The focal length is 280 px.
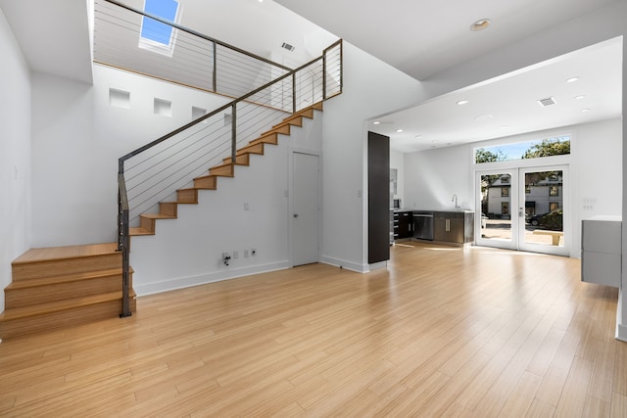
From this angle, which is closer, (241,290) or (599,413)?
(599,413)

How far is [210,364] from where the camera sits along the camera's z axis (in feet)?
6.37

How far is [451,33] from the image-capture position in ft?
8.29

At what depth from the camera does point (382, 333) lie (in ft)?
7.91

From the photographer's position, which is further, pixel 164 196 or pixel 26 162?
pixel 164 196

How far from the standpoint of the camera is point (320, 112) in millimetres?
5250

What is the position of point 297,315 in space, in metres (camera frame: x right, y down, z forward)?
(-0.16, 1.07, 2.79)

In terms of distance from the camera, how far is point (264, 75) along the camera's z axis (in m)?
6.21

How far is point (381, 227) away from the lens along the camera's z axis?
4.81 meters

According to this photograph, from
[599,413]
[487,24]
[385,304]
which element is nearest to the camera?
[599,413]

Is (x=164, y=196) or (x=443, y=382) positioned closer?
(x=443, y=382)

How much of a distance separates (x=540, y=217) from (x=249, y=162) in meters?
6.37

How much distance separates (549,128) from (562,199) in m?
1.50

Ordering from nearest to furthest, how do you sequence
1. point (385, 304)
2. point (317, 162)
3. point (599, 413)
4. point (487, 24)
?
point (599, 413)
point (487, 24)
point (385, 304)
point (317, 162)

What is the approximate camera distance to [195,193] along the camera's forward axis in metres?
3.82

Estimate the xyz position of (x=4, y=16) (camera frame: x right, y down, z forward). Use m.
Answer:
(-2.62, -1.64, 2.35)

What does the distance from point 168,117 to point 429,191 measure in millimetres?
6898

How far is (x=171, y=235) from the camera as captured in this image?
356 centimetres

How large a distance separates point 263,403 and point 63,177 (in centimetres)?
388

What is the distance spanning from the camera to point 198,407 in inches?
60.0

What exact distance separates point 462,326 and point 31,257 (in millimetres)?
4297

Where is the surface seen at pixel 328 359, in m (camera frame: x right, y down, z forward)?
(0.11, 1.09, 2.00)

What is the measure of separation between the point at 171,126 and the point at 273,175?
173cm
